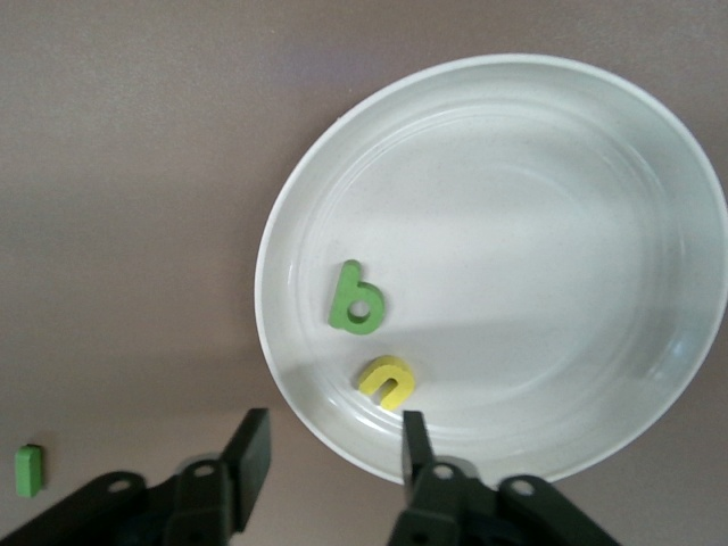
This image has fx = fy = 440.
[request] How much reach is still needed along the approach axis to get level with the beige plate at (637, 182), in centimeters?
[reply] 2.8 centimeters from the fingertips.
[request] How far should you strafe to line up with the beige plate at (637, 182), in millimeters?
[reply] Something like 124 millimeters to the right.
